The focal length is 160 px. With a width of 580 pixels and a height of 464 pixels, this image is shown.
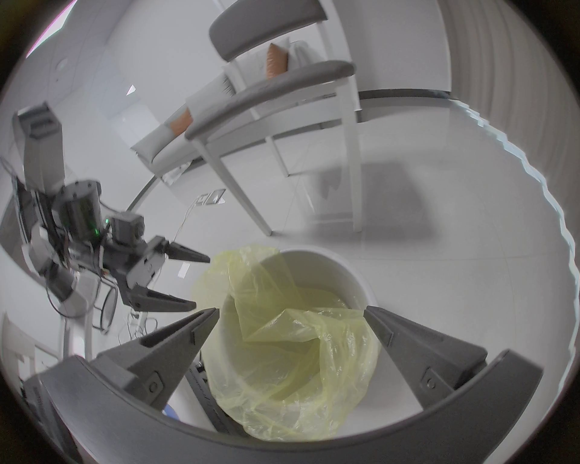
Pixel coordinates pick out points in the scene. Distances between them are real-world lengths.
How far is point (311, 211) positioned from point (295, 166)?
36.8cm

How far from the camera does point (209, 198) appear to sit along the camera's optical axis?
992 millimetres

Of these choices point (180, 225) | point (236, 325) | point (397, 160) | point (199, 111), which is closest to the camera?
point (236, 325)

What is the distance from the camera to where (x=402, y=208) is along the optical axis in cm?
46.4

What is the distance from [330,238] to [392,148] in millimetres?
615

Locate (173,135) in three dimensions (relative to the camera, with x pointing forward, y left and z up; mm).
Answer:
(1743, 1727, 1440)

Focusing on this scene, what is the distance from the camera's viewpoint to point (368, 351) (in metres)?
0.135

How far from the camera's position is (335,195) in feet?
1.981

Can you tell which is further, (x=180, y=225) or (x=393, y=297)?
(x=180, y=225)

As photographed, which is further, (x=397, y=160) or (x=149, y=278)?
(x=397, y=160)

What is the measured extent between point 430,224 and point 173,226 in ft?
4.743

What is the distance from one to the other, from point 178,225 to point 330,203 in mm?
1025

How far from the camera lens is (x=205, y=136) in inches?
11.32

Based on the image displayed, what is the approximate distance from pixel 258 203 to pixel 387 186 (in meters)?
0.583

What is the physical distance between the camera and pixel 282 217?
63.9cm

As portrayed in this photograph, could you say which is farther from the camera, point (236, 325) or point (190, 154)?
point (190, 154)

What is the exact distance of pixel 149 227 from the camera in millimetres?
1215

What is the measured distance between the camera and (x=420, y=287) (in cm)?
31.9

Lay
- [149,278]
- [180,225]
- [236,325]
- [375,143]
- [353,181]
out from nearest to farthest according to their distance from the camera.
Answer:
[149,278] → [236,325] → [353,181] → [375,143] → [180,225]

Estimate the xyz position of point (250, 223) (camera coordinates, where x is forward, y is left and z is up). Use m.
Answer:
(0.693, 0.179, 0.038)

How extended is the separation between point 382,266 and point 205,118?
0.554m

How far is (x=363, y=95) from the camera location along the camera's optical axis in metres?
1.192

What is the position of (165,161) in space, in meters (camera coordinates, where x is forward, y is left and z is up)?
(1.560, 1.587, 0.901)
